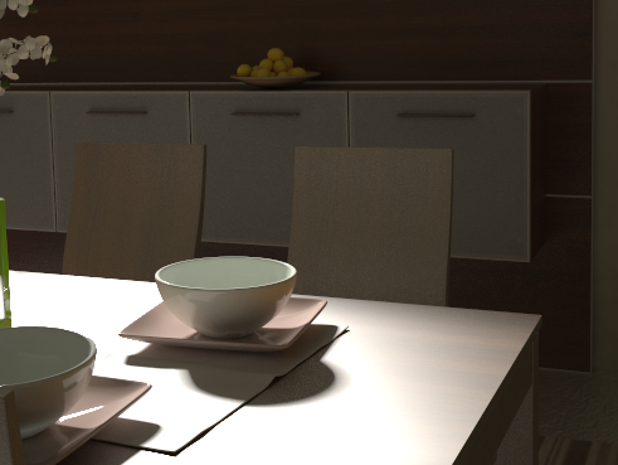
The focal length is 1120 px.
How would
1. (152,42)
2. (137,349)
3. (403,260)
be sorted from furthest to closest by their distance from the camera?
1. (152,42)
2. (403,260)
3. (137,349)

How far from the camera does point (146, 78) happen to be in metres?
4.54

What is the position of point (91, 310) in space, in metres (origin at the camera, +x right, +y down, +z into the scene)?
(-0.40, 0.14, 2.04)

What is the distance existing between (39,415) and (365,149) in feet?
4.23

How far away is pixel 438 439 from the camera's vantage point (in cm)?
144

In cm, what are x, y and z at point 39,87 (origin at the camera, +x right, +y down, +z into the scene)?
(-112, -60, 455)

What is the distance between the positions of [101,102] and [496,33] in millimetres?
1497

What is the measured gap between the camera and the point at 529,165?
374 cm

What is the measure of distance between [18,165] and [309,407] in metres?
3.16

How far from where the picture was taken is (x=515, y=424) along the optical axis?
198 centimetres

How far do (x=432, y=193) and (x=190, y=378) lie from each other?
96cm

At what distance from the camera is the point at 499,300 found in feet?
13.9

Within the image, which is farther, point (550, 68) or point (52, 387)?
point (550, 68)

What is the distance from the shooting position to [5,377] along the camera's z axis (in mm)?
1509

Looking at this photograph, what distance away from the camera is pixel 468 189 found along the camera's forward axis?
12.6 feet

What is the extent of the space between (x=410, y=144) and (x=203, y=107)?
789 millimetres

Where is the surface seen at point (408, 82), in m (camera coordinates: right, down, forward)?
(0.37, -0.56, 4.17)

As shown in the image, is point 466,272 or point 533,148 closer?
point 533,148

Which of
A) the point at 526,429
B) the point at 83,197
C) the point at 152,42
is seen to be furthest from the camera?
the point at 152,42

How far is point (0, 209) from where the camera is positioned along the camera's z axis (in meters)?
1.74

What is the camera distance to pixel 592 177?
4022 millimetres

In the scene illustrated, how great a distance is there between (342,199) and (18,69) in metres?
2.69

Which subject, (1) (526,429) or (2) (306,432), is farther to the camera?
(1) (526,429)
